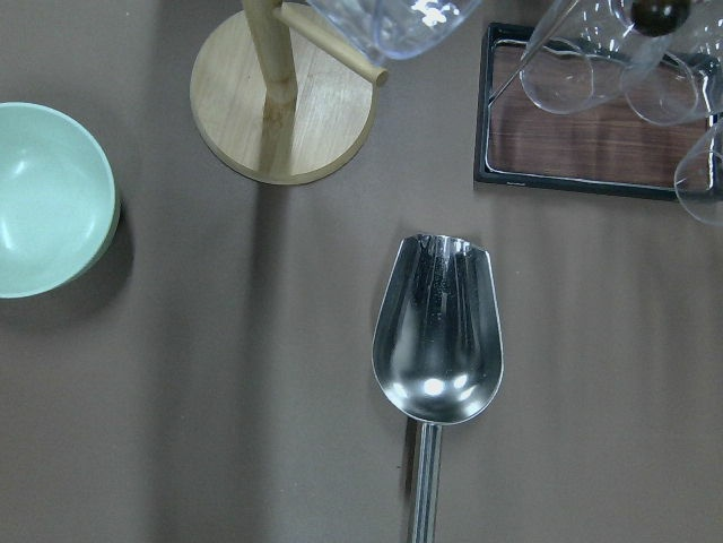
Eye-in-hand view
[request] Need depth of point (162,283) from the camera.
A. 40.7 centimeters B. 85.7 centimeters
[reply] A
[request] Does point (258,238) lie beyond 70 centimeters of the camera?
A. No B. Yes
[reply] A
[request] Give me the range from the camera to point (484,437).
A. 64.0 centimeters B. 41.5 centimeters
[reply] B
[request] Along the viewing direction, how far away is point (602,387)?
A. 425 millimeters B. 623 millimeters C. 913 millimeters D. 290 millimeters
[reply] A
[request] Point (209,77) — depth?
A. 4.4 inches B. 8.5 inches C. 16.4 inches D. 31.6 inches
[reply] C
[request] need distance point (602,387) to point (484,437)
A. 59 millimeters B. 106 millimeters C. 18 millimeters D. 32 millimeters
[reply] B
